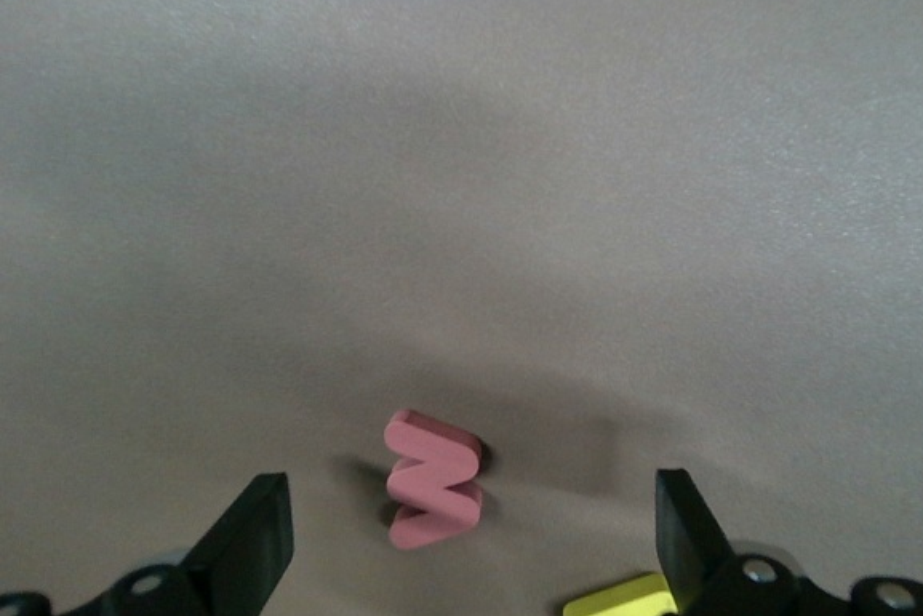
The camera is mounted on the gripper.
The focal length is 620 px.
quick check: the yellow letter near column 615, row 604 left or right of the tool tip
Right, judging by the image.

